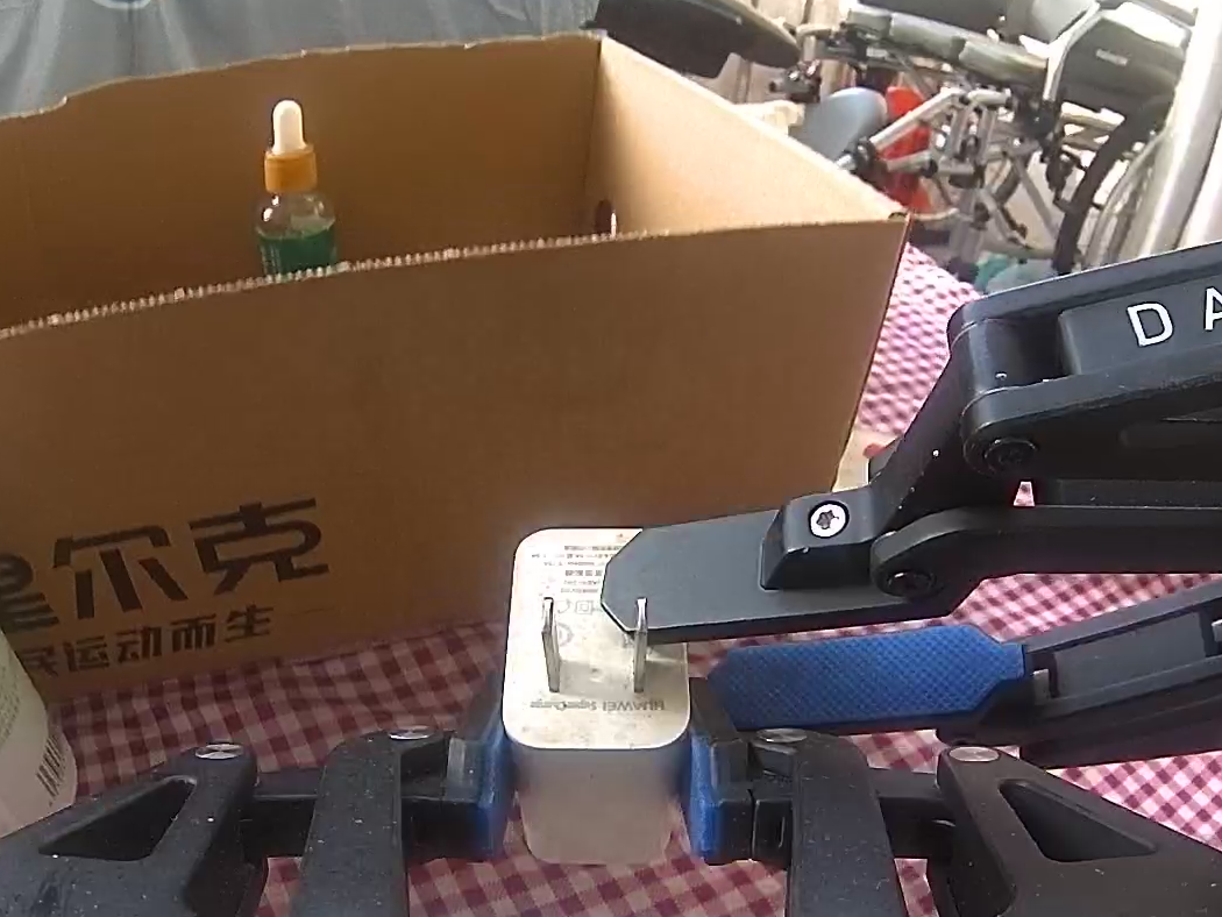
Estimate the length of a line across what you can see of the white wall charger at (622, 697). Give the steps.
True span ≈ 2.6 cm
Endpoints: (502, 697), (689, 697)
Span in pixels = 689 - 502 = 187 px
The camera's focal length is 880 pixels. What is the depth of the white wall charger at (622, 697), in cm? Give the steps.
Depth = focal length × true span / span in pixels = 880 × 2.6 / 187 = 12.2 cm
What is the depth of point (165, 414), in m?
0.161
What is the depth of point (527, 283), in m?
0.175
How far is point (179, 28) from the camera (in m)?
1.201
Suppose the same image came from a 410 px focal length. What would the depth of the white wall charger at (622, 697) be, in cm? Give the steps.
Depth = focal length × true span / span in pixels = 410 × 2.6 / 187 = 5.7 cm
